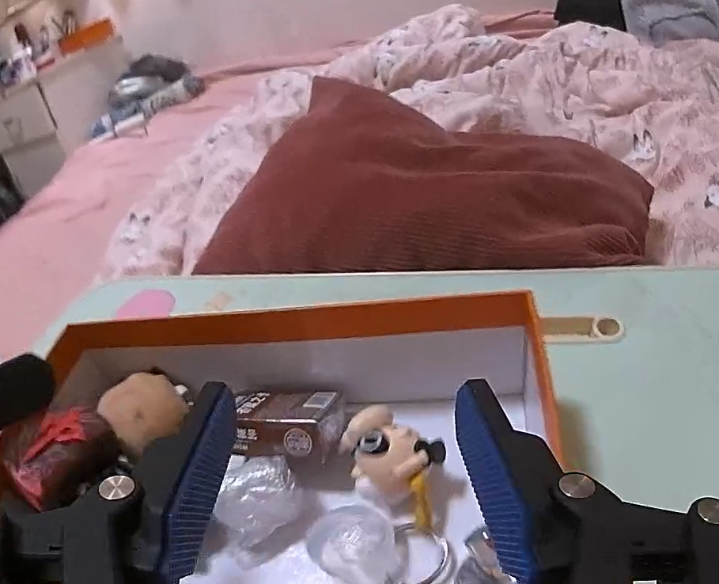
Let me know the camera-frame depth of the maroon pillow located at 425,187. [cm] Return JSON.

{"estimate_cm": 32}

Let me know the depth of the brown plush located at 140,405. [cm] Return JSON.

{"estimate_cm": 23}

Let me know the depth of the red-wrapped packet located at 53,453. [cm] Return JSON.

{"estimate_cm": 18}

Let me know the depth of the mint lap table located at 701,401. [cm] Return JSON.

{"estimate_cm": 19}

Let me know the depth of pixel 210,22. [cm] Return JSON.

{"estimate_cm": 127}

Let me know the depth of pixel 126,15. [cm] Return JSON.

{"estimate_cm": 128}

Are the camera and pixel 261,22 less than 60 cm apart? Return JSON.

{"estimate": false}

